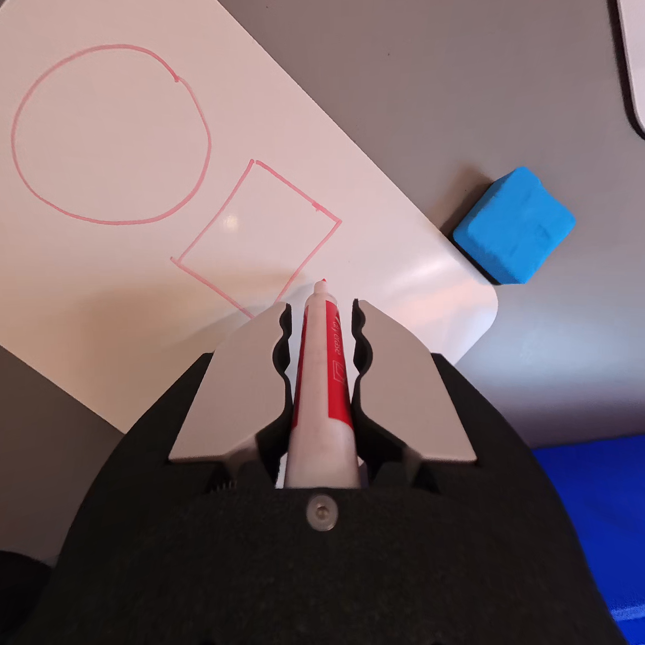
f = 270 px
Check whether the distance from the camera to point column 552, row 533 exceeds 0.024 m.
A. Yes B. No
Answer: A.
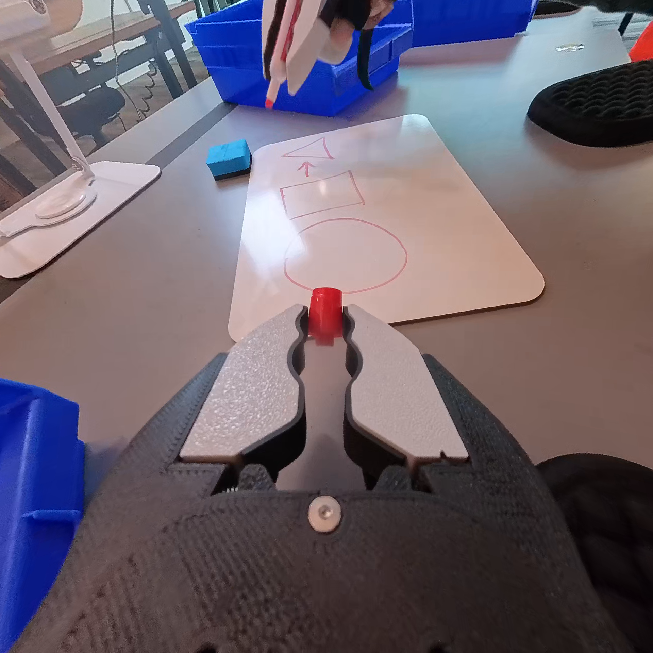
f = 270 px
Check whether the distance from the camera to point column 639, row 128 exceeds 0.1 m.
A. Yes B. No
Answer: A.
